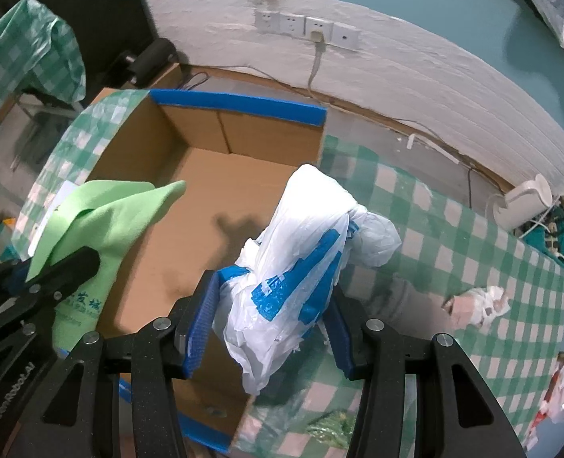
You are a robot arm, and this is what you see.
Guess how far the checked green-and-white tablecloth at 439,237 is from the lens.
11.3 inches
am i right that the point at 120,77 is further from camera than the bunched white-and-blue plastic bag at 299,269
Yep
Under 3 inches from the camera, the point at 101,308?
Nope
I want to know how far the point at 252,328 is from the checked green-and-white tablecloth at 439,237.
12.0 inches
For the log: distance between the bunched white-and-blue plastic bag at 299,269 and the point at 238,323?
1.2 inches
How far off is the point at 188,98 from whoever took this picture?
9.7 inches
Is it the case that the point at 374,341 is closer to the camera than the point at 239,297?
Yep
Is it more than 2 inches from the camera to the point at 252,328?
Yep
